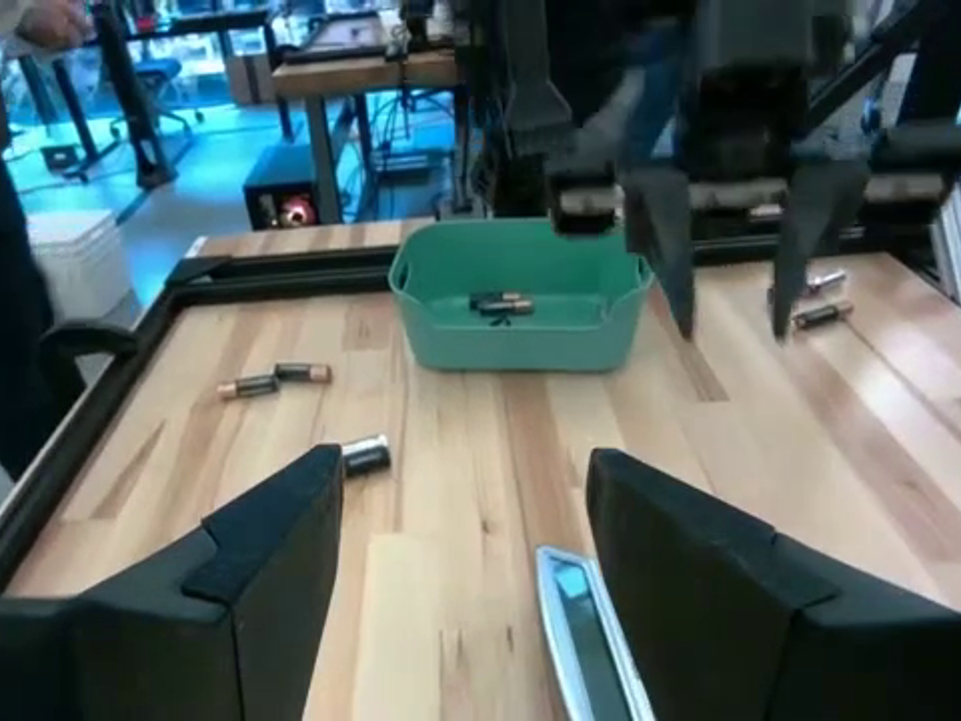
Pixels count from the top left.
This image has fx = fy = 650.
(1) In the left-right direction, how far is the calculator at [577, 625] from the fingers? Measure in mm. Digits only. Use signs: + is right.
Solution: 66
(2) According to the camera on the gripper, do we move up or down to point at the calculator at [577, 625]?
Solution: down
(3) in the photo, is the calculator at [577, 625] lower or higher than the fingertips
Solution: lower
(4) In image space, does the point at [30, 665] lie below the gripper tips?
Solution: yes
